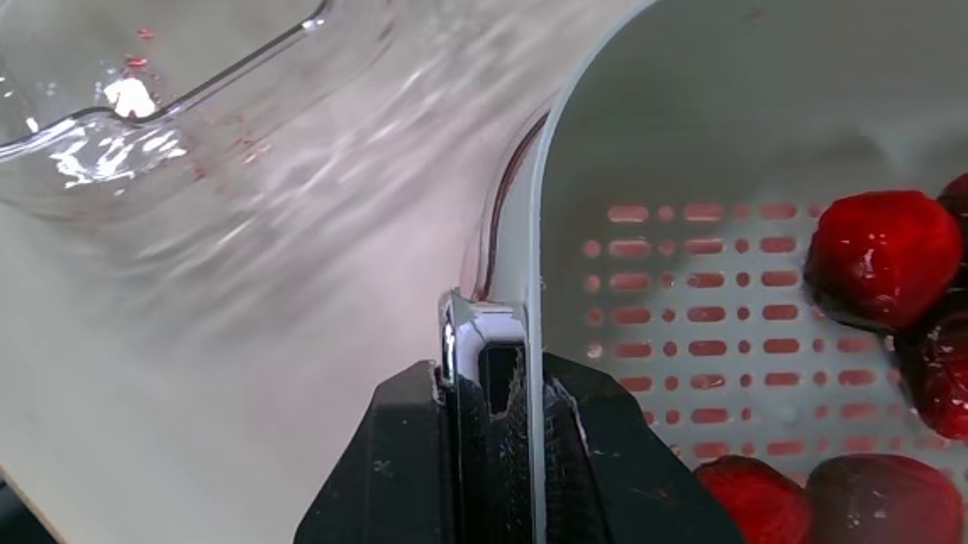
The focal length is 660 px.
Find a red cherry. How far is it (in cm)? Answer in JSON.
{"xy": [887, 248], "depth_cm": 13.1}
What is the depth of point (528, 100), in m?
0.221
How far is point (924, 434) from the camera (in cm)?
14.7
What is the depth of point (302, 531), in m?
0.063
